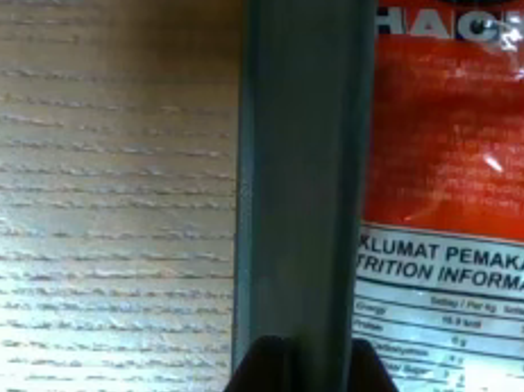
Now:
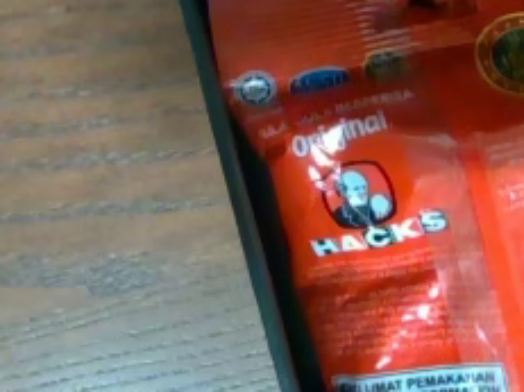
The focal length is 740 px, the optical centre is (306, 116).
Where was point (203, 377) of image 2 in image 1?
[119, 168]
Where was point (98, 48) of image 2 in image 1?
out of view
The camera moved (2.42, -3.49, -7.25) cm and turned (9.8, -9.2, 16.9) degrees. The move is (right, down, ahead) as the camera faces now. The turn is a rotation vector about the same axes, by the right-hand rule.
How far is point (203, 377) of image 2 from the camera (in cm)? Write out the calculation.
In image 1: (119, 168)
Lens distortion: small
With the camera's turn undone = (119, 168) rotated by (-9.8, 9.2, -16.9) degrees = (278, 329)
Disparity in x = 278 - 203 = 75 px
Pixels from centre = 278 - 306 = -28 px
Depth = (focal length × move right - pixels from centre × move ahead) / disparity = (740 × 2.42 - (-28) × (-7.25)) / 75 = (1790.8 - 203) / 75 = 1587.8 / 75 = 21.2 cm
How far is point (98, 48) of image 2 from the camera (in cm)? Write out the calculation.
In image 1: out of view, so can't triangulate
Depth by eye ≈ 21.2 cm
